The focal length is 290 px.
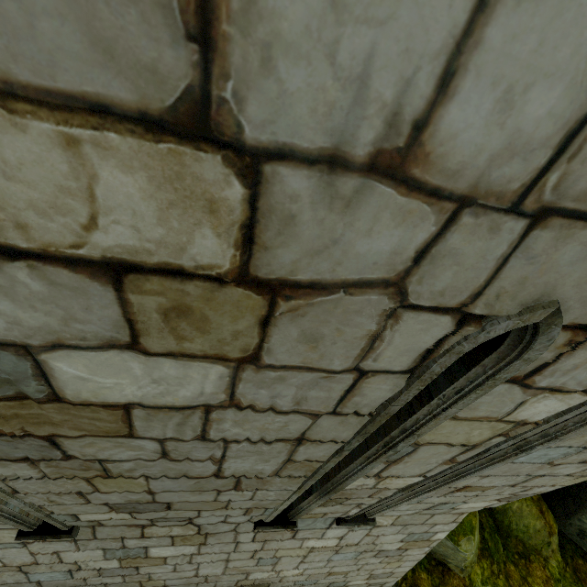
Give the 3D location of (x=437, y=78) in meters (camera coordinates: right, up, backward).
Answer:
(0.22, 0.32, -0.44)

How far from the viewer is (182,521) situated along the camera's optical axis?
2.95m

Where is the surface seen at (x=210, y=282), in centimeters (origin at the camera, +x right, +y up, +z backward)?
(-20, 3, -70)

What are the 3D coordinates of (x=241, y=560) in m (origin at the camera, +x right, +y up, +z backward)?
(-0.71, -3.68, -4.04)

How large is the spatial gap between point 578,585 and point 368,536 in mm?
9637

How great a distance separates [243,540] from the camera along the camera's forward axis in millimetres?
3588

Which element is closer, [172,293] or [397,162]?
[397,162]

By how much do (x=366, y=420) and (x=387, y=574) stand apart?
639 cm

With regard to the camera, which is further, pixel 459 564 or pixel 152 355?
pixel 459 564

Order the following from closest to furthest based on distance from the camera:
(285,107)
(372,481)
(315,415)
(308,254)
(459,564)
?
(285,107) < (308,254) < (315,415) < (372,481) < (459,564)

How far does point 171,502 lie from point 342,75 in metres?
2.91

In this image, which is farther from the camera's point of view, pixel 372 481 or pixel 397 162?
pixel 372 481

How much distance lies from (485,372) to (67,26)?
1.43m

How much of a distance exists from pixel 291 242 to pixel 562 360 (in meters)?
1.16

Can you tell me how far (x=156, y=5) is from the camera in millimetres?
362

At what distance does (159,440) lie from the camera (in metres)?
1.38

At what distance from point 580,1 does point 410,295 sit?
55cm

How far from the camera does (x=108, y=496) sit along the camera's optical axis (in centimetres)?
208

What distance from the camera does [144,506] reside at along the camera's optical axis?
2.38 meters

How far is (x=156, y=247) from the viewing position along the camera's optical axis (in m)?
0.62

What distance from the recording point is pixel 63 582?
3.81m

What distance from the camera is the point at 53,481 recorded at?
1758 mm

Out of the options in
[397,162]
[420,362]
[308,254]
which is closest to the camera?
[397,162]
